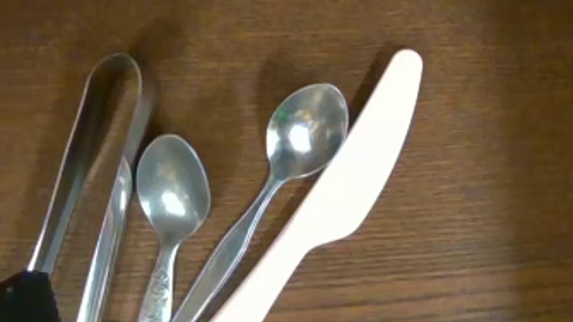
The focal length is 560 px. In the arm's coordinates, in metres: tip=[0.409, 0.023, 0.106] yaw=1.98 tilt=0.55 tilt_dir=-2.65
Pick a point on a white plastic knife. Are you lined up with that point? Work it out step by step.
White plastic knife: pixel (348, 187)
Where the gripper would land: (333, 222)
Error right in the picture ~ 0.006 m
Error up in the picture ~ 0.013 m
Picture right, in the arm's axes = (cos(yaw), sin(yaw)) = (cos(1.98), sin(1.98)) = (-0.398, 0.917)
Picture up, in the arm's axes = (-sin(yaw), cos(yaw)) = (-0.917, -0.398)
Move = error right * picture right + error up * picture up = 0.006 * (-0.398, 0.917) + 0.013 * (-0.917, -0.398) = (-0.014, 0.000) m
Goal = tip + move = (0.409, 0.023) + (-0.014, 0.000) = (0.395, 0.023) m
Length of the move = sqrt((-0.014)**2 + 0.000**2) = 0.014 m
Lined up (within 0.02 m)? 0.014 < 0.02, so yes
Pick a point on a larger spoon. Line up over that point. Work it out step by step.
Larger spoon: pixel (307, 127)
Where the gripper would land: (333, 222)
Error right in the picture ~ -0.009 m
Error up in the picture ~ 0.034 m
Picture right, in the arm's axes = (cos(yaw), sin(yaw)) = (cos(1.98), sin(1.98)) = (-0.398, 0.917)
Picture up, in the arm's axes = (-sin(yaw), cos(yaw)) = (-0.917, -0.398)
Move = error right * picture right + error up * picture up = -0.009 * (-0.398, 0.917) + 0.034 * (-0.917, -0.398) = (-0.028, -0.022) m
Goal = tip + move = (0.409, 0.023) + (-0.028, -0.022) = (0.381, 0.001) m
Length of the move = sqrt((-0.028)**2 + (-0.022)**2) = 0.036 m
Lined up to begin with (within 0.02 m)? 0.036 >= 0.02, so no
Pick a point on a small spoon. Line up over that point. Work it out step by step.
Small spoon: pixel (171, 190)
Where the gripper would land: (333, 222)
Error right in the picture ~ -0.057 m
Error up in the picture ~ 0.012 m
Picture right, in the arm's axes = (cos(yaw), sin(yaw)) = (cos(1.98), sin(1.98)) = (-0.398, 0.917)
Picture up, in the arm's axes = (-sin(yaw), cos(yaw)) = (-0.917, -0.398)
Move = error right * picture right + error up * picture up = -0.057 * (-0.398, 0.917) + 0.012 * (-0.917, -0.398) = (0.012, -0.057) m
Goal = tip + move = (0.409, 0.023) + (0.012, -0.057) = (0.421, -0.034) m
Length of the move = sqrt(0.012**2 + (-0.057)**2) = 0.058 m
Lined up to begin with (within 0.02 m)? 0.058 >= 0.02, so no
